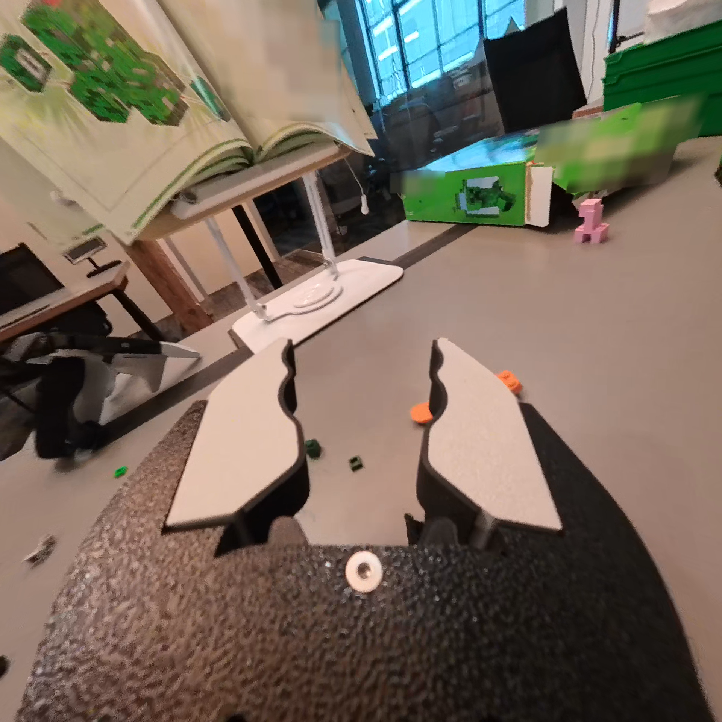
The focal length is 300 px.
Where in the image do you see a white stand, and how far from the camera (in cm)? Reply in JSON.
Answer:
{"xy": [320, 301], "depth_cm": 40.6}

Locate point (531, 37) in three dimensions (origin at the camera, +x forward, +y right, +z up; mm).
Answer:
(1084, 610, 1160)

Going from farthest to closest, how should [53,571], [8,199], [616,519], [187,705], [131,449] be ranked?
[131,449] > [8,199] > [53,571] > [616,519] > [187,705]

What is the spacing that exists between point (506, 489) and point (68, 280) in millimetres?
3839

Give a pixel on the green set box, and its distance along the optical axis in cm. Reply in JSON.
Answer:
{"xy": [469, 195], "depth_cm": 44.6}

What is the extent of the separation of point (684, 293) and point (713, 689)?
0.237 metres

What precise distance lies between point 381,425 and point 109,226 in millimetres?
256

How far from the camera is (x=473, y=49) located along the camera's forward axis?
3856 mm

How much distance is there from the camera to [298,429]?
0.266ft

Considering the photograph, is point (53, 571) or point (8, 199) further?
point (8, 199)

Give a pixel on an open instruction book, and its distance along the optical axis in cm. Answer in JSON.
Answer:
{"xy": [164, 86], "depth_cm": 23.2}

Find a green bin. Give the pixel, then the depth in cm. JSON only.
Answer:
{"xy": [664, 70], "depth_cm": 44.5}

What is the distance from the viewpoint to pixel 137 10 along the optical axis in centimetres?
23.4

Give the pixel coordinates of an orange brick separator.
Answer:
[422, 412]

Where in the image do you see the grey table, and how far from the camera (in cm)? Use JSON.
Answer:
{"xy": [547, 312], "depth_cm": 25.5}

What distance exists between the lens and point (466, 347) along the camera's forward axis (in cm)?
25.3

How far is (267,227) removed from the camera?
3557 mm

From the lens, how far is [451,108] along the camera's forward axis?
324.8 centimetres

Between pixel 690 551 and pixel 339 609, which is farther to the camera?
pixel 690 551

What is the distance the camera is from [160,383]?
1.199 ft

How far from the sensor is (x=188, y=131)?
23.5 centimetres

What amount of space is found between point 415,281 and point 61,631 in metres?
0.380

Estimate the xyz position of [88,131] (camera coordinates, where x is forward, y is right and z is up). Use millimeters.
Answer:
(220, -197, 166)
